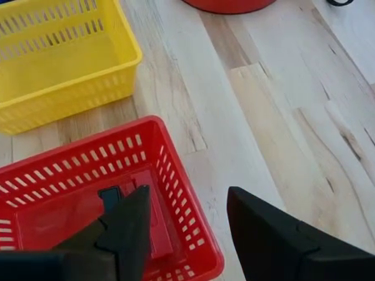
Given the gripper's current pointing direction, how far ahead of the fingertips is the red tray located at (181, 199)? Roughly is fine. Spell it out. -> Seven centimetres.
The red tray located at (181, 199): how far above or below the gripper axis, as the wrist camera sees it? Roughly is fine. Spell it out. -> Down: four centimetres.
